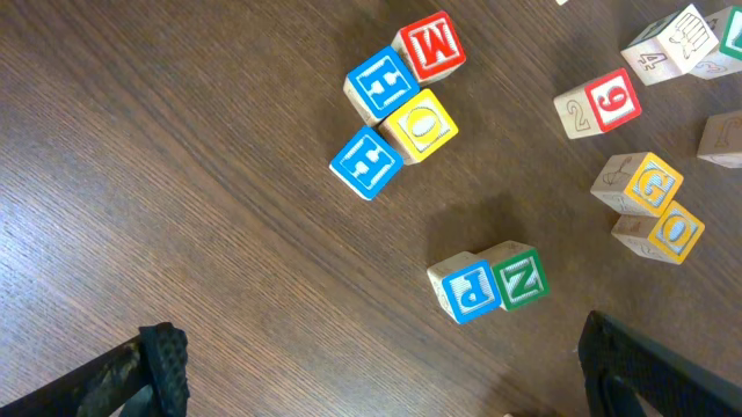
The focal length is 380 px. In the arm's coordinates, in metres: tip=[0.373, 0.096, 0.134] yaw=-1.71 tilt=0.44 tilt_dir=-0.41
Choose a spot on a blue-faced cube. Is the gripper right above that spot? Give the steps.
Blue-faced cube: pixel (379, 87)
Where the gripper would land: (340, 256)
Offset right in the picture: about 0.019 m
Offset up in the picture: about 0.097 m
Picture right, in the arm's axes = (cos(yaw), sin(yaw)) = (cos(-1.71), sin(-1.71)) = (-0.139, -0.990)
Picture up, in the arm's axes = (-sin(yaw), cos(yaw)) = (0.990, -0.139)
Move = offset right * picture right + offset up * picture up = 0.019 * (-0.139, -0.990) + 0.097 * (0.990, -0.139) = (0.093, -0.032) m
Target = tip + move = (0.373, 0.096) + (0.093, -0.032) = (0.466, 0.064) m
Distance to move = sqrt(0.093^2 + (-0.032)^2) = 0.098 m
Lined up (within 0.02 m)? 0.098 >= 0.02, so no
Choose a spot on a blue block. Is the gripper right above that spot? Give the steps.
Blue block: pixel (470, 285)
Where the gripper would land: (340, 256)
Offset right in the picture: about 0.073 m
Offset up in the picture: about -0.013 m
Picture right, in the arm's axes = (cos(yaw), sin(yaw)) = (cos(-1.71), sin(-1.71)) = (-0.139, -0.990)
Picture up, in the arm's axes = (-sin(yaw), cos(yaw)) = (0.990, -0.139)
Move = offset right * picture right + offset up * picture up = 0.073 * (-0.139, -0.990) + (-0.013) * (0.990, -0.139) = (-0.023, -0.070) m
Target = tip + move = (0.373, 0.096) + (-0.023, -0.070) = (0.350, 0.026) m
Distance to move = sqrt((-0.023)^2 + (-0.070)^2) = 0.074 m
Lined up (within 0.02 m)? 0.074 >= 0.02, so no
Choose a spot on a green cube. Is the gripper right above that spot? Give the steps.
Green cube: pixel (514, 260)
Where the gripper would land: (340, 256)
Offset right in the picture: about 0.100 m
Offset up in the picture: about 0.002 m
Picture right, in the arm's axes = (cos(yaw), sin(yaw)) = (cos(-1.71), sin(-1.71)) = (-0.139, -0.990)
Picture up, in the arm's axes = (-sin(yaw), cos(yaw)) = (0.990, -0.139)
Move = offset right * picture right + offset up * picture up = 0.100 * (-0.139, -0.990) + 0.002 * (0.990, -0.139) = (-0.012, -0.099) m
Target = tip + move = (0.373, 0.096) + (-0.012, -0.099) = (0.361, -0.003) m
Distance to move = sqrt((-0.012)^2 + (-0.099)^2) = 0.100 m
Lined up (within 0.02 m)? 0.100 >= 0.02, so no
